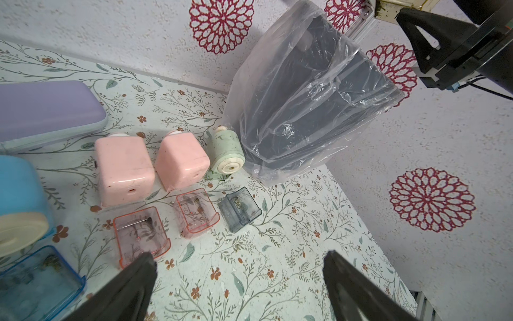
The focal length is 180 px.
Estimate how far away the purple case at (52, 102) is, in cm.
24.2
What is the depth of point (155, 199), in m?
0.273
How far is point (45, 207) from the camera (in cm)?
16.1
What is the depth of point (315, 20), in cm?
25.4
